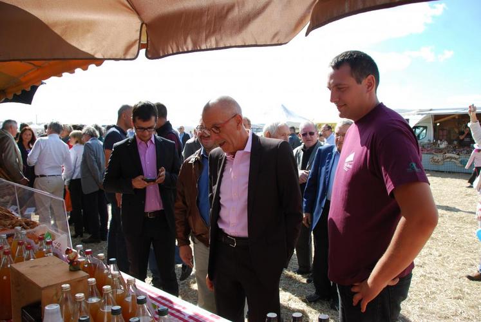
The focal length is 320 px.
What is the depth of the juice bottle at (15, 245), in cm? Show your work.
Edges: (21, 228), (14, 261)
Actual span ≈ 22.1 cm
Apparent span = √((21 - 14)² + (261 - 228)²) = 34 px
Distance = focal length · actual span / apparent span = 320 · 22.1 / 34 = 208.0 cm
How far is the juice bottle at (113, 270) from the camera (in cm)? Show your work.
Edges: (111, 258), (123, 286)
Actual span ≈ 15.5 cm
Apparent span = √((123 - 111)² + (286 - 258)²) = 30 px
Distance = focal length · actual span / apparent span = 320 · 15.5 / 30 = 165.3 cm
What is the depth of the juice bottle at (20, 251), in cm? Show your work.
Edges: (20, 240), (18, 262)
Actual span ≈ 13.0 cm
Apparent span = √((20 - 18)² + (262 - 240)²) = 22 px
Distance = focal length · actual span / apparent span = 320 · 13.0 / 22 = 189.1 cm
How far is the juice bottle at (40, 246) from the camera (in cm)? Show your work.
Edges: (42, 234), (39, 257)
Actual span ≈ 14.6 cm
Apparent span = √((42 - 39)² + (257 - 234)²) = 23 px
Distance = focal length · actual span / apparent span = 320 · 14.6 / 23 = 203.1 cm
